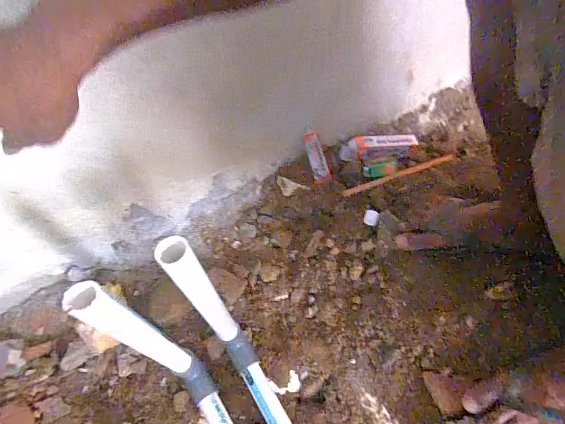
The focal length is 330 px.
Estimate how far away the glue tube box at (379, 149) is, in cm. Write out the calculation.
Edges: (340, 149), (418, 144)
True span: about 17.5 cm
Span in the image = sqrt((418 - 340)^2 + (149 - 144)^2) = 78 px
Depth = focal length * true span / span in the image = 330 * 17.5 / 78 = 74.0 cm
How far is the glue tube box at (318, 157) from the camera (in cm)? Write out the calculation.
Edges: (308, 131), (324, 181)
True span: about 11.4 cm
Span in the image = sqrt((324 - 308)^2 + (181 - 131)^2) = 52 px
Depth = focal length * true span / span in the image = 330 * 11.4 / 52 = 72.3 cm
